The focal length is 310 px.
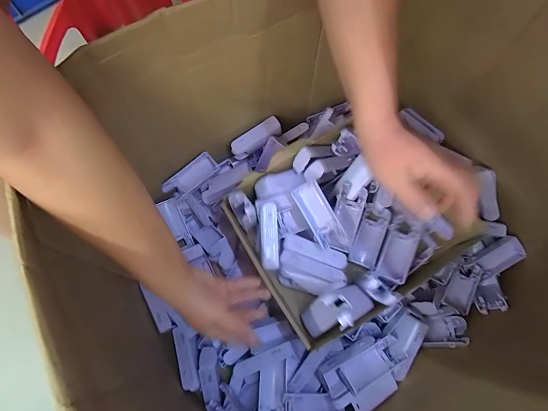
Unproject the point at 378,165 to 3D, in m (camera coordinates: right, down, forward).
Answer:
(0.113, -0.043, 0.332)

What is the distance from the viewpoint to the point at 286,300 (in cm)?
53.7

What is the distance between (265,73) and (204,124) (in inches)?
5.54

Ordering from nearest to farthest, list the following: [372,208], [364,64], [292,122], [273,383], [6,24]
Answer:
[6,24] < [364,64] < [273,383] < [372,208] < [292,122]

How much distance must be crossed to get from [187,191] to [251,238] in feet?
0.540

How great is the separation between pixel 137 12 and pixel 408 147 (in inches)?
18.31

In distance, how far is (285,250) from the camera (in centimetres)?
50.8

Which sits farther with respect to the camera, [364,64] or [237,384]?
[237,384]

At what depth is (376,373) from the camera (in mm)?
489

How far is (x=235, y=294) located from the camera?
429 millimetres

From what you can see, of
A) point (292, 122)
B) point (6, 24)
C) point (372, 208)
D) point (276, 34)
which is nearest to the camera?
point (6, 24)

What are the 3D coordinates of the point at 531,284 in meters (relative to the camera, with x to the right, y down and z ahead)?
(0.460, 0.141, 0.551)

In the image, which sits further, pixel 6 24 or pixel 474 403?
pixel 474 403

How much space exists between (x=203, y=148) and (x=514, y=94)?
0.550 meters

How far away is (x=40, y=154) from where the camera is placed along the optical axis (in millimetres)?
250

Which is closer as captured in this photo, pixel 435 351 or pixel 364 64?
pixel 364 64

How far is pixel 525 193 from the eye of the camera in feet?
1.902

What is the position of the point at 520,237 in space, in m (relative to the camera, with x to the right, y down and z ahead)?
(0.474, 0.062, 0.593)

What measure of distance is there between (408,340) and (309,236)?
0.771 ft

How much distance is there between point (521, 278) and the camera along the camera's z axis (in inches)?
22.48

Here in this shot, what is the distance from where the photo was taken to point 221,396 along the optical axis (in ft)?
1.732

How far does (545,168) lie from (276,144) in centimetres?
47.4

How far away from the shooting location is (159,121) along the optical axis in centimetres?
49.0
